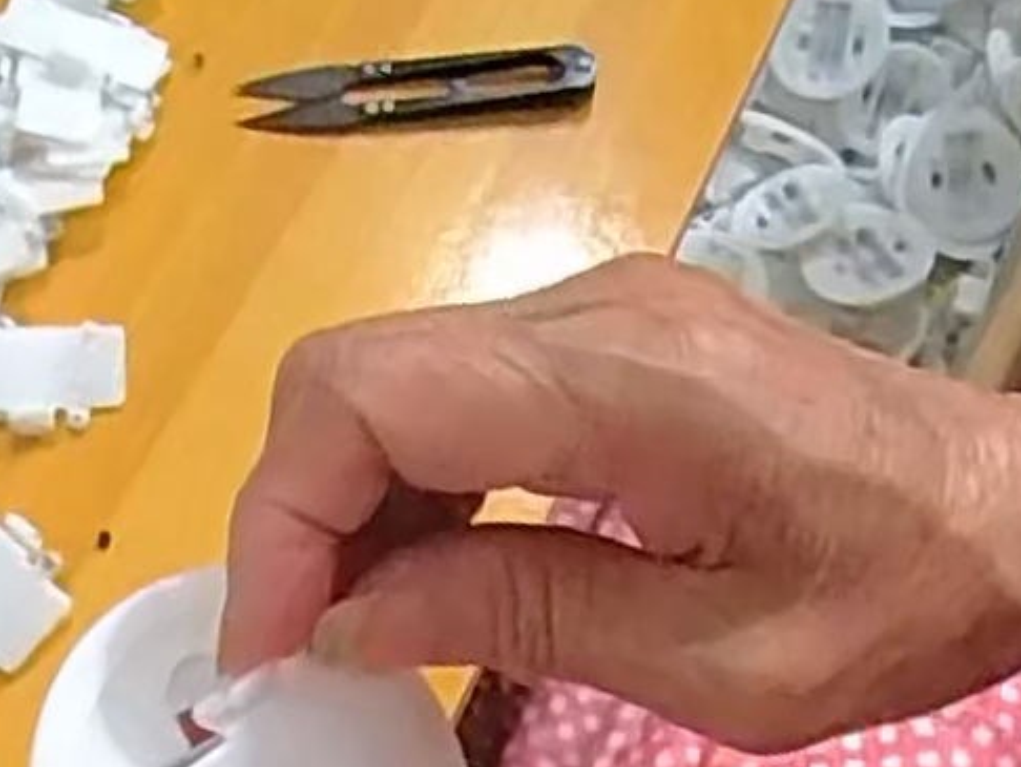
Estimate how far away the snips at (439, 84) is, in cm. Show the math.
Endpoints: (240, 98), (597, 66)
True size ≈ 10.5 cm
Apparent size = √((597 − 240)² + (98 − 66)²) = 358 px
Focal length ≈ 1550 px
Depth = focal length × true size ÷ apparent size = 1550 × 10.5 ÷ 358 = 45.5 cm
